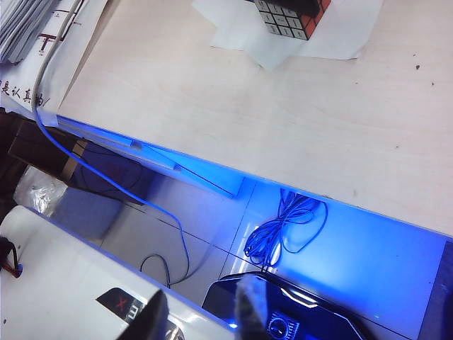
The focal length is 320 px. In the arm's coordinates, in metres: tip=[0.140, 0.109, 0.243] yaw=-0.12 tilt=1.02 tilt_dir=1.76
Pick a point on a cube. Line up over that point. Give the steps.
Cube: pixel (282, 21)
Where the gripper would land: (386, 306)
Error right in the picture ≈ -0.023 m
Error up in the picture ≈ 0.297 m
Picture right, in the arm's axes = (cos(yaw), sin(yaw)) = (cos(-0.12), sin(-0.12)) = (0.993, -0.120)
Picture up, in the arm's axes = (-sin(yaw), cos(yaw)) = (0.120, 0.993)
Move = error right × picture right + error up × picture up = -0.023 × (0.993, -0.120) + 0.297 × (0.120, 0.993) = (0.013, 0.298) m
New position = tip + move = (0.140, 0.109) + (0.013, 0.298) = (0.153, 0.407) m
Distance to move = √(0.013² + 0.298²) = 0.298 m
Lined up already (within 0.02 m)? 0.298 ≥ 0.02, so no
